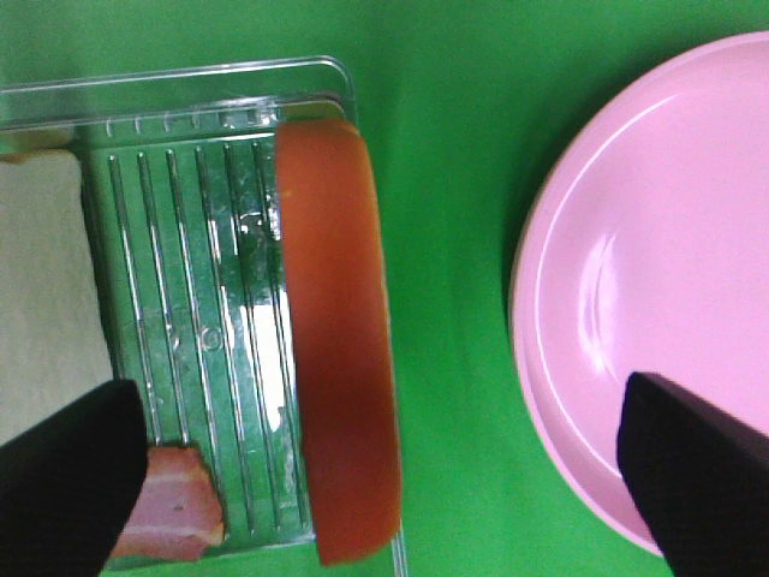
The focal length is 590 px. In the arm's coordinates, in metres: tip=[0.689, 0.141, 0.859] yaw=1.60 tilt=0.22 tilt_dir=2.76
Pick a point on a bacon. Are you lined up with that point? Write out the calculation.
Bacon: pixel (174, 522)
Going straight down, the gripper lands at: (381, 418)
Error right in the picture ~ -0.072 m
Error up in the picture ~ -0.096 m
Picture right, in the arm's axes = (cos(yaw), sin(yaw)) = (cos(1.60), sin(1.60)) = (-0.029, 1.000)
Picture up, in the arm's axes = (-sin(yaw), cos(yaw)) = (-1.000, -0.029)
Move = error right * picture right + error up * picture up = -0.072 * (-0.029, 1.000) + (-0.096) * (-1.000, -0.029) = (0.098, -0.069) m
Goal = tip + move = (0.689, 0.141) + (0.098, -0.069) = (0.787, 0.072) m
Length of the move = sqrt(0.098**2 + (-0.069)**2) = 0.120 m
Lined up (within 0.02 m)? 0.120 >= 0.02, so no
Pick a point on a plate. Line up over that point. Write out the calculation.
Plate: pixel (642, 267)
Going straight down, the gripper lands at: (381, 418)
Error right in the picture ~ 0.118 m
Error up in the picture ~ 0.012 m
Picture right, in the arm's axes = (cos(yaw), sin(yaw)) = (cos(1.60), sin(1.60)) = (-0.029, 1.000)
Picture up, in the arm's axes = (-sin(yaw), cos(yaw)) = (-1.000, -0.029)
Move = error right * picture right + error up * picture up = 0.118 * (-0.029, 1.000) + 0.012 * (-1.000, -0.029) = (-0.015, 0.118) m
Goal = tip + move = (0.689, 0.141) + (-0.015, 0.118) = (0.674, 0.259) m
Length of the move = sqrt((-0.015)**2 + 0.118**2) = 0.119 m
Already lined up (within 0.02 m)? 0.119 >= 0.02, so no
